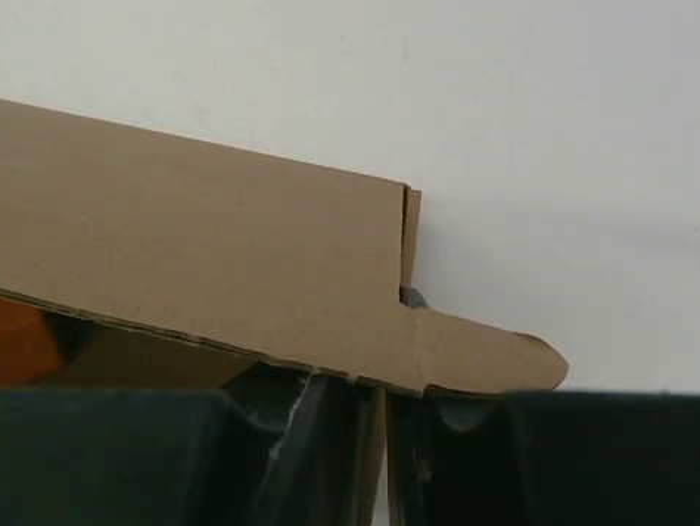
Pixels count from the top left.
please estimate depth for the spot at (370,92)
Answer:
10.6 inches
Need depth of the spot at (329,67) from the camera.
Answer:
10.8 inches
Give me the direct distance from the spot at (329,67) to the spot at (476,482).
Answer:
10.1 inches
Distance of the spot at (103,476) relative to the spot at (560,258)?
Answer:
9.3 inches
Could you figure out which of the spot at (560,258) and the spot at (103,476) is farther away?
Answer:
the spot at (560,258)
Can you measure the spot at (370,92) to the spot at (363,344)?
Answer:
7.7 inches
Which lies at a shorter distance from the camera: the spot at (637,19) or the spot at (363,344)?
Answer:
the spot at (363,344)
